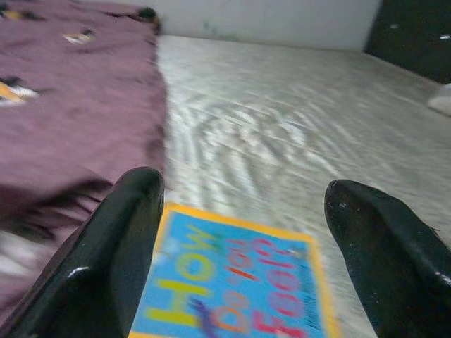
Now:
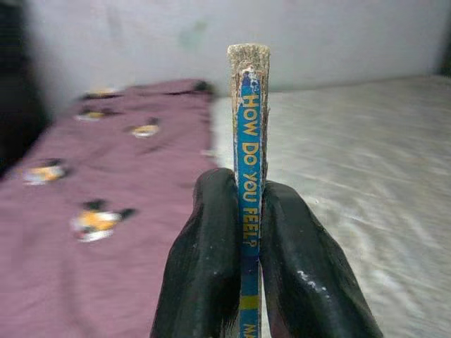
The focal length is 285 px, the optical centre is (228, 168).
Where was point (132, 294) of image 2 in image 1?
[47, 143]
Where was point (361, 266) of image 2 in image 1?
[295, 149]
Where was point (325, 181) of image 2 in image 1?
[266, 98]
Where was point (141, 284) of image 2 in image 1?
[61, 137]
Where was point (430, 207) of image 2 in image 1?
[355, 123]
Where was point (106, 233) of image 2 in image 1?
[17, 103]
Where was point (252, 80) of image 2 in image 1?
out of view
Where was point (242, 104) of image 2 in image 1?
moved
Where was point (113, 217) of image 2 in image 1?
[28, 92]
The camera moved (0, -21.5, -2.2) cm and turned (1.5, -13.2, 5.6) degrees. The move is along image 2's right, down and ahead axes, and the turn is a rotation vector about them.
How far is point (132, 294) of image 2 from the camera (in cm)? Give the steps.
Same point in image 1: (47, 143)
Lens distortion: small
Without the rotation = (47, 143) rotated by (-1.5, 13.2, -5.6) degrees = (128, 166)
Parallax in y = 166 - 294 = -128 px
Pixels from centre = 166 - 168 = -2 px
Depth = (focal length × move down - pixels from centre × move ahead) / parallax = (285 × (-21.5) - (-2) × (-2.2)) / (-128) = (-6127.5 - 4.4) / (-128) = -6131.9 / (-128) = 47.9 cm
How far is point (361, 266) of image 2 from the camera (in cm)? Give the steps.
Same point in image 1: (295, 149)
Lens distortion: small
Without the rotation = (295, 149) rotated by (-1.5, 13.2, -5.6) degrees = (367, 145)
Parallax in y = 145 - 266 = -121 px
Pixels from centre = 145 - 168 = -23 px
Depth = (focal length × move down - pixels from centre × move ahead) / parallax = (285 × (-21.5) - (-23) × (-2.2)) / (-121) = (-6127.5 - 50.6) / (-121) = -6178.1 / (-121) = 51.1 cm
